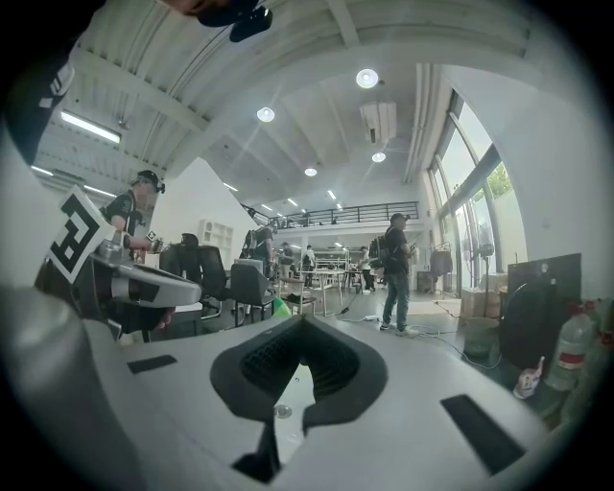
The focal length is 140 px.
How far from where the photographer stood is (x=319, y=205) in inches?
283.15

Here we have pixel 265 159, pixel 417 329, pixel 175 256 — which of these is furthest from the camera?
pixel 265 159

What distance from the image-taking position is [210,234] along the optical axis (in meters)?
3.576

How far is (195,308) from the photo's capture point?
2.855 ft

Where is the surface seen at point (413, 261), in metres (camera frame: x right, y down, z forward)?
(4.521, 0.738, 5.297)

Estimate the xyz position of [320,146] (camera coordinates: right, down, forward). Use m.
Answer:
(0.572, -4.040, 5.309)

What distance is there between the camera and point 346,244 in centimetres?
649.2

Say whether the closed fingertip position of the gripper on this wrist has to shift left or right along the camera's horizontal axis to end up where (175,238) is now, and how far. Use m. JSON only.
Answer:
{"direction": "left", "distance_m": 3.107}

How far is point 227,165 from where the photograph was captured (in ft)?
19.867

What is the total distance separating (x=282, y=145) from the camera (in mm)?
5294

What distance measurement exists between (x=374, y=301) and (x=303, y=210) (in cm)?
566.6

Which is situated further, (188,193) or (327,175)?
(327,175)

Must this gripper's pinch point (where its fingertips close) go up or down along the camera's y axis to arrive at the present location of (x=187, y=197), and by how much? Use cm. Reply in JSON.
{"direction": "up", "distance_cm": 127.5}

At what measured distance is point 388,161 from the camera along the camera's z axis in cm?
517.7

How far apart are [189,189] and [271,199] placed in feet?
18.131

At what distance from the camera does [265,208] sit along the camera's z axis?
836.4 cm

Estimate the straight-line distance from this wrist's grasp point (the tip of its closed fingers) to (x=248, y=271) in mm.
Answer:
1379

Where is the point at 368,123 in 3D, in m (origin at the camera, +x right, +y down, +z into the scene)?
(1.898, -3.714, 3.485)

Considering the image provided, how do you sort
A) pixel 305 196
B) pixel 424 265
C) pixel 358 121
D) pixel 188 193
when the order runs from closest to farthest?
pixel 188 193 < pixel 358 121 < pixel 424 265 < pixel 305 196

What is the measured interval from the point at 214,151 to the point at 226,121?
18.490ft

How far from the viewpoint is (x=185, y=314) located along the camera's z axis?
793mm

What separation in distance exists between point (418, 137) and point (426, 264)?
13.954 feet

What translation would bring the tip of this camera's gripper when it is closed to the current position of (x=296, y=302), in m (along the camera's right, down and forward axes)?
(-0.109, 0.619, 1.480)

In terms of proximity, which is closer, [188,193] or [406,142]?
[188,193]

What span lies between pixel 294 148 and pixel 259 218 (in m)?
4.135

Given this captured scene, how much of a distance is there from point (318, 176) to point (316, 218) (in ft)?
6.796

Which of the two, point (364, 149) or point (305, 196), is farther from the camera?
point (305, 196)
